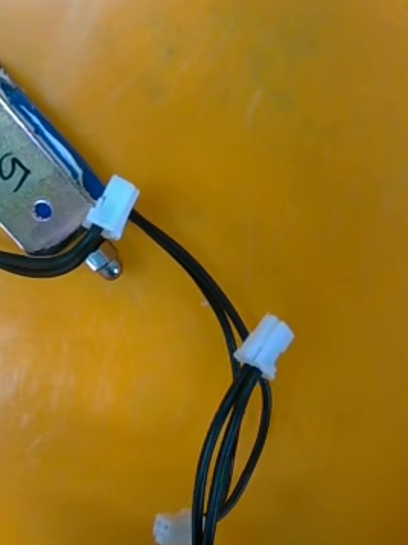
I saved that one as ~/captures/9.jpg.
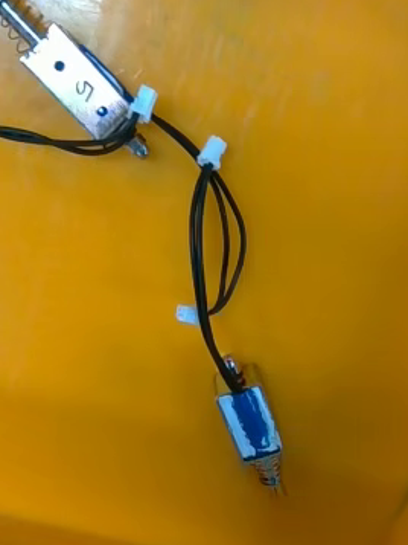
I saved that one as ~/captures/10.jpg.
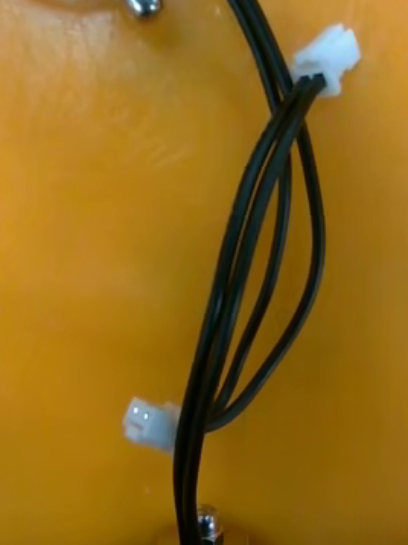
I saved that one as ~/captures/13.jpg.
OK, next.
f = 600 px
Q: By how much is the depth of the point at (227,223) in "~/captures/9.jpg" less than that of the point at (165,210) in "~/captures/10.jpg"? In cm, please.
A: 7.4 centimeters
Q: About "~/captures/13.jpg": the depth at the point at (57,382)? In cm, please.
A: 9.0 centimeters
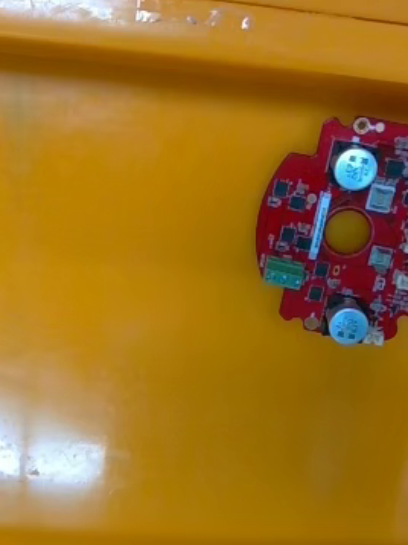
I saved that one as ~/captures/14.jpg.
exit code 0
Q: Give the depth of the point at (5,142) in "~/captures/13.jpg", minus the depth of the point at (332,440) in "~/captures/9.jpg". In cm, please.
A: -5.0 centimeters
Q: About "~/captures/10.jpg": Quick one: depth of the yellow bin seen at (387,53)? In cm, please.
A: 17.4 centimeters
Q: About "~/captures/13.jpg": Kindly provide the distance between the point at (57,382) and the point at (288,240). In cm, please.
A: 4.0 centimeters
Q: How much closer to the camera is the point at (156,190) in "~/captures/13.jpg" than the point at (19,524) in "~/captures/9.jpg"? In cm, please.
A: 5.3 centimeters
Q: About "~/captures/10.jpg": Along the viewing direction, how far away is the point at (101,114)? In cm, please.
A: 15.9 centimeters
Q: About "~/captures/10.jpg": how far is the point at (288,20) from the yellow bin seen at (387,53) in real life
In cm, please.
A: 3.0 centimeters
